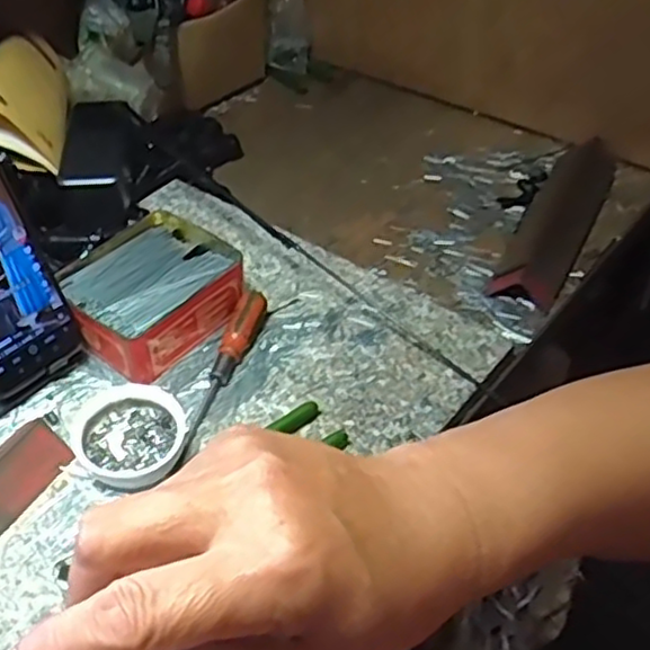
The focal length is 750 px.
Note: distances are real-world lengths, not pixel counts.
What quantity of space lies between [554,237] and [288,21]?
43.3 cm

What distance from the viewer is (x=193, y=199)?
2.318ft

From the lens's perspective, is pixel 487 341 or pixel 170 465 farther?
pixel 487 341

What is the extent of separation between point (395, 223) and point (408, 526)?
0.529 metres

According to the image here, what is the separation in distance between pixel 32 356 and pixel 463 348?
1.028ft

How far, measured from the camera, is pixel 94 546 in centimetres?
18.7

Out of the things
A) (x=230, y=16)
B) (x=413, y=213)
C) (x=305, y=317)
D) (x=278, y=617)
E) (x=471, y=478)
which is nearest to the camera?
(x=278, y=617)

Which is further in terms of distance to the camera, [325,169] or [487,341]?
[325,169]

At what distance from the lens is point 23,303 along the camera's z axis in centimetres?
49.7

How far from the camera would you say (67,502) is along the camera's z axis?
0.458m

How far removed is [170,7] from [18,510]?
0.535 meters

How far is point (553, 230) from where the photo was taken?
72.8 cm

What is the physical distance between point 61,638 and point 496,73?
821 millimetres

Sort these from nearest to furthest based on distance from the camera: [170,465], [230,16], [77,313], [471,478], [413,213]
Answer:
[471,478], [170,465], [77,313], [413,213], [230,16]

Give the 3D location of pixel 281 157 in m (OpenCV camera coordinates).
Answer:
(-0.050, -0.179, 0.819)

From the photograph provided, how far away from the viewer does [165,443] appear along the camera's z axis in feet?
1.569

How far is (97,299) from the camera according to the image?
21.46 inches

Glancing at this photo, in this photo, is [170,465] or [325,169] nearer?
[170,465]

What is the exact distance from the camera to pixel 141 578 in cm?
17.7

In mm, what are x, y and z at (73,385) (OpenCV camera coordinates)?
(-185, 45, 530)

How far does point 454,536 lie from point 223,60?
0.798m

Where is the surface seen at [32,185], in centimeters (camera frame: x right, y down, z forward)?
(-25.0, -11.9, 62.0)

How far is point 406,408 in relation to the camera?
52.8cm
